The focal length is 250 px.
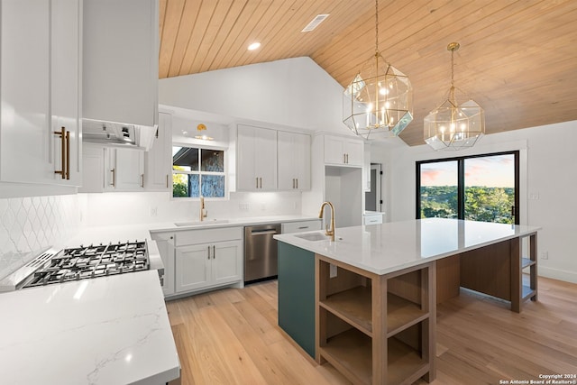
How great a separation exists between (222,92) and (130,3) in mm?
2106

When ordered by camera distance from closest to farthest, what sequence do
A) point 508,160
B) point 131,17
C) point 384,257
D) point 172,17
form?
point 131,17 < point 384,257 < point 172,17 < point 508,160

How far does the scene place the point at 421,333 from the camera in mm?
1851

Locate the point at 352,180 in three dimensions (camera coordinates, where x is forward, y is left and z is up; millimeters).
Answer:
(4820, -1213, 224)

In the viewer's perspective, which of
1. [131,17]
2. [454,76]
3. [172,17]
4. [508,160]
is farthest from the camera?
[508,160]

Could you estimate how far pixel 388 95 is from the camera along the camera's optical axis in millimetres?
2195

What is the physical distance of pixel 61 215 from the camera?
1985 mm

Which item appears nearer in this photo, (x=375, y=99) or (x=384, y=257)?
(x=384, y=257)

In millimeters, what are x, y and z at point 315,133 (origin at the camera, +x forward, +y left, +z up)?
(4289, -452, 995)

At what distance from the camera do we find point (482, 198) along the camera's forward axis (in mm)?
4691

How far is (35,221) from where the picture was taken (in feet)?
5.01

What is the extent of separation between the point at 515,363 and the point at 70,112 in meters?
3.22

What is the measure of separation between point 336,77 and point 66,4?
164 inches

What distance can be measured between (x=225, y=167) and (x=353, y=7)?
8.76ft

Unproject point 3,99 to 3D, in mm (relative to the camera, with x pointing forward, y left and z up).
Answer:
(535, 605, 197)

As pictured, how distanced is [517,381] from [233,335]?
219cm

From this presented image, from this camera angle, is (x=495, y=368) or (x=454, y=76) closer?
(x=495, y=368)

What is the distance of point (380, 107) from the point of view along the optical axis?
7.18 ft

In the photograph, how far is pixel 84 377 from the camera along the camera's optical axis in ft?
1.95

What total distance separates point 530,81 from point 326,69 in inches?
110

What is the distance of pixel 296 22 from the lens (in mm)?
2773

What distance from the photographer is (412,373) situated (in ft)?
5.51

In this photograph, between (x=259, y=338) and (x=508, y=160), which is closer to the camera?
(x=259, y=338)
